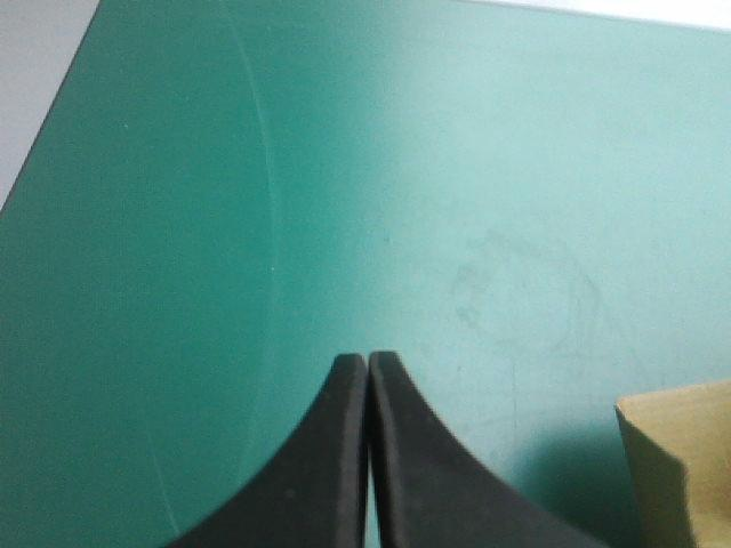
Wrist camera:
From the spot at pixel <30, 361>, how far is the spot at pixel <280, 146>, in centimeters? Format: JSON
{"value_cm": 21.1}

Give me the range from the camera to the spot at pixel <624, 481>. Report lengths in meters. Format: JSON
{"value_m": 0.317}

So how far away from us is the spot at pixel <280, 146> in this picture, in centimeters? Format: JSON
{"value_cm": 41.5}

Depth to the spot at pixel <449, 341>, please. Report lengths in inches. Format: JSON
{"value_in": 13.8}

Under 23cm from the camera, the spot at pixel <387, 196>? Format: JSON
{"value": false}

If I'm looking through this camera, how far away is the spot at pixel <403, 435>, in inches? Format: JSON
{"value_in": 3.3}

